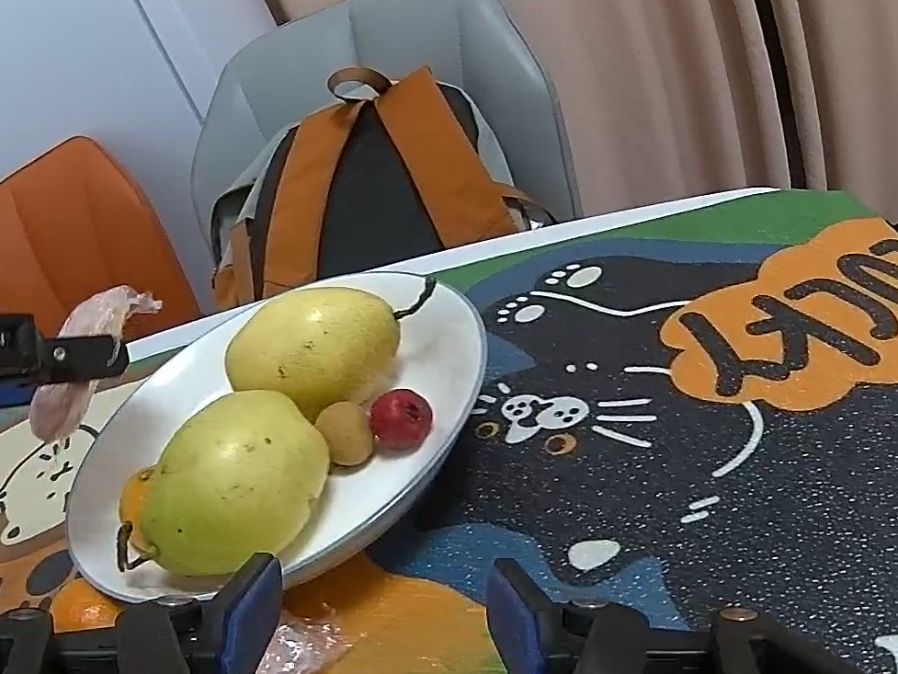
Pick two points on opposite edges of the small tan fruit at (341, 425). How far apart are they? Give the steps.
Real size ≈ 2.8 cm
Edges: (337, 402), (351, 467)
Size in pixels = √((351 - 337)² + (467 - 402)²) = 66 px
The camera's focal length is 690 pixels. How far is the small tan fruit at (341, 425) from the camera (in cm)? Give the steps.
Depth = focal length · real size / size in pixels = 690 · 2.8 / 66 = 29.3 cm
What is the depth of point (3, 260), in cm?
101.7
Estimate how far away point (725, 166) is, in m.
1.306
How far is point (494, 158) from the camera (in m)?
0.635
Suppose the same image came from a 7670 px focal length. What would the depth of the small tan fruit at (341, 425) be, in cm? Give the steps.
Depth = focal length · real size / size in pixels = 7670 · 2.8 / 66 = 325.4 cm
